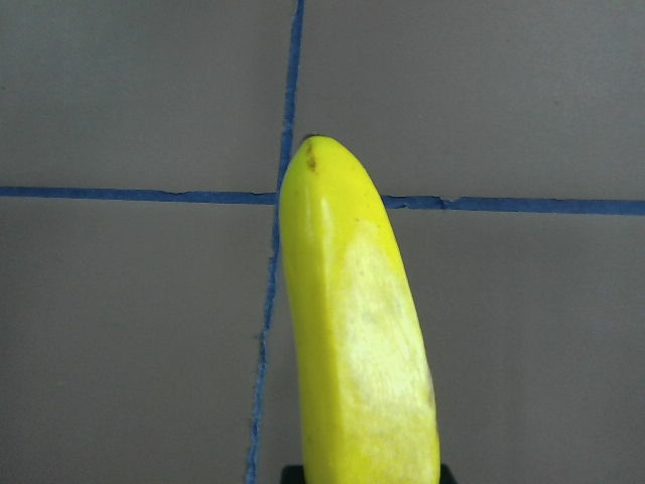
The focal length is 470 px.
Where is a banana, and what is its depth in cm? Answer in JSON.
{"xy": [368, 415], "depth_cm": 12.6}
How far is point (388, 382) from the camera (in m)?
0.129
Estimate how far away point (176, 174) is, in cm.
42.4
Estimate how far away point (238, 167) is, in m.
0.402
